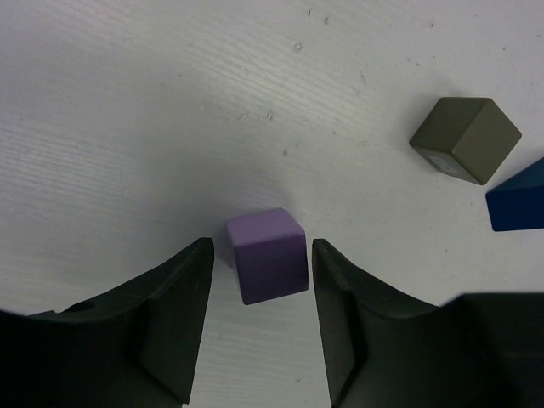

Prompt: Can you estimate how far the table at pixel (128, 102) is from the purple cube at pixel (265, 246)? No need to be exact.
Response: 0.08 m.

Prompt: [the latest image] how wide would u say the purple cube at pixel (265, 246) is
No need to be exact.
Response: 0.03 m.

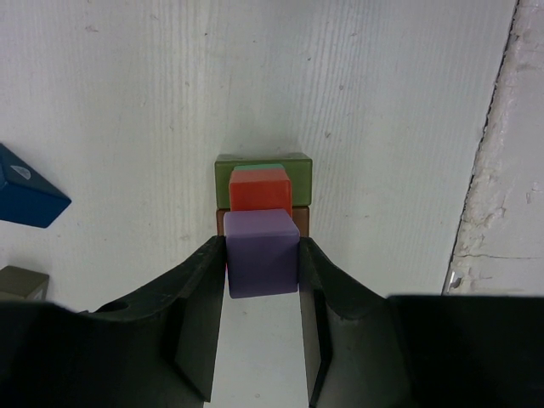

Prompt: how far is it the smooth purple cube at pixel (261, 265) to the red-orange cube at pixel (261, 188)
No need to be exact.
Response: 0.04 m.

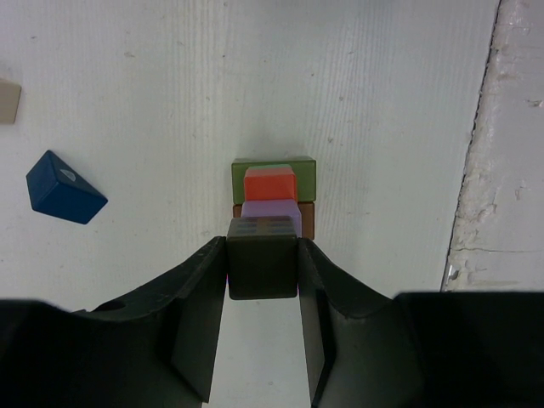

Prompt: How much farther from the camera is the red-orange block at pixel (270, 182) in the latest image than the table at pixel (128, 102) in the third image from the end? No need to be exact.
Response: 0.07 m.

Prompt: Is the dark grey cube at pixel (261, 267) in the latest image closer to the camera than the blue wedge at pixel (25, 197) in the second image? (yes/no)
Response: Yes.

